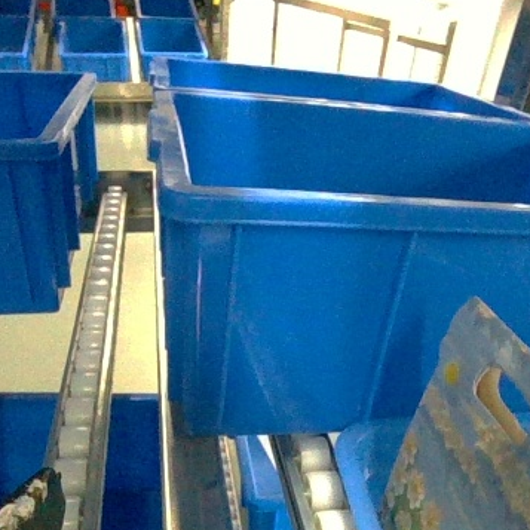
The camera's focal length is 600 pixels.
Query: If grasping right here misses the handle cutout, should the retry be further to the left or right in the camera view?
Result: Right.
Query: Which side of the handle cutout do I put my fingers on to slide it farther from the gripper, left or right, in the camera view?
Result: Left.
